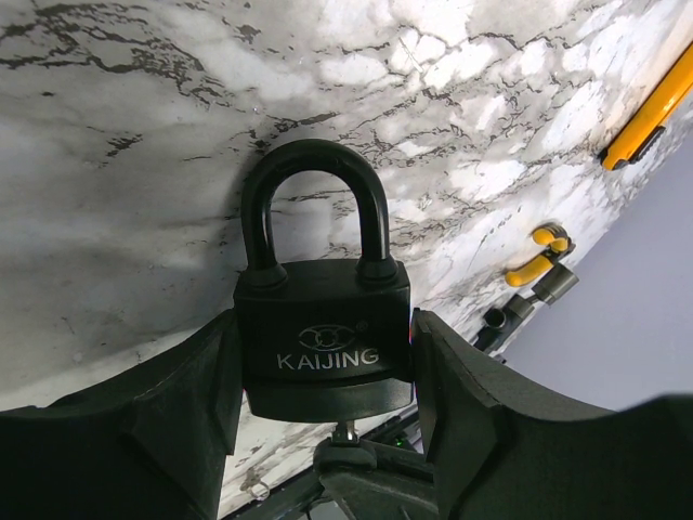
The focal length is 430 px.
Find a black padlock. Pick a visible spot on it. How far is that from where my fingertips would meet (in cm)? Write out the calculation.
Where the fingertips would meet: at (330, 319), depth ≈ 14.9 cm
Black padlock: at (323, 324), depth ≈ 12.2 cm
Ahead = object depth - fingertip depth = 12.2 - 14.9 = -2.7 cm
Right of the fingertips ≈ -0.1 cm
Down from the fingertips ≈ -0.2 cm
Total distance = sqrt(ahead^2 + right^2 + down^2) = sqrt((-2.7)^2 + (-0.1)^2 + (-0.2)^2) = 2.7 cm
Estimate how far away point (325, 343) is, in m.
0.125
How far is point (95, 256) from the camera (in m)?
0.103
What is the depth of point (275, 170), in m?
0.111
